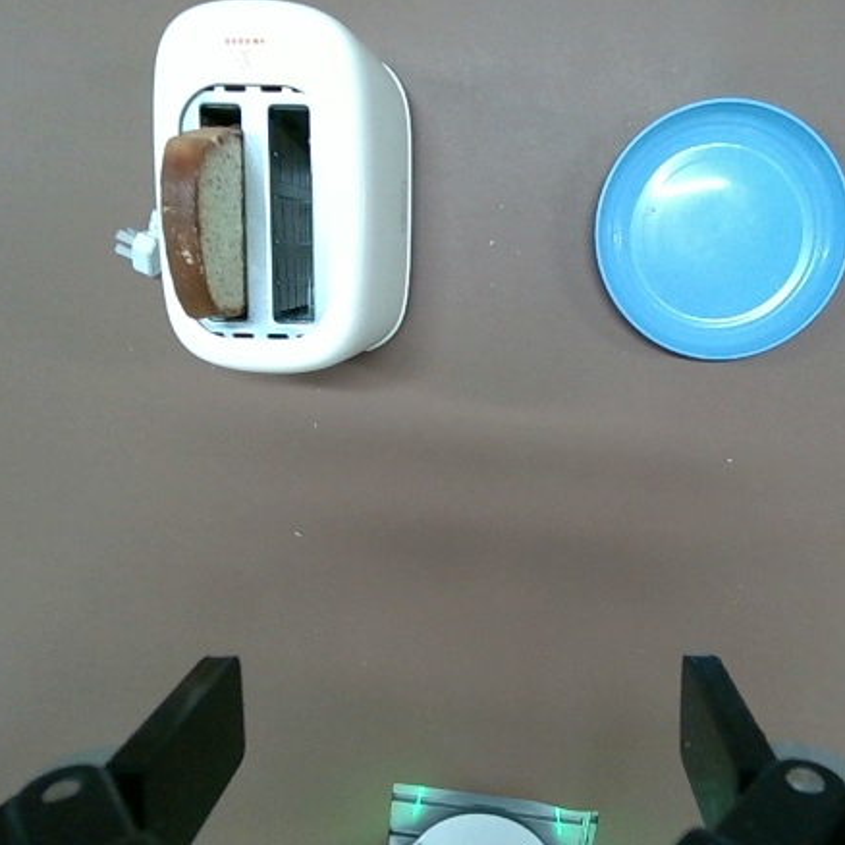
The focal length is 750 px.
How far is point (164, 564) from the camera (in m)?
0.669
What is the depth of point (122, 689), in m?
0.694
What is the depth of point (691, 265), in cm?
59.5
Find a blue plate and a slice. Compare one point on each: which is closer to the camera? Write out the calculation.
Blue plate: pixel (726, 207), depth ~ 58.6 cm
Slice: pixel (203, 161), depth ~ 39.1 cm
Comparison: 39.1 < 58.6
Answer: slice
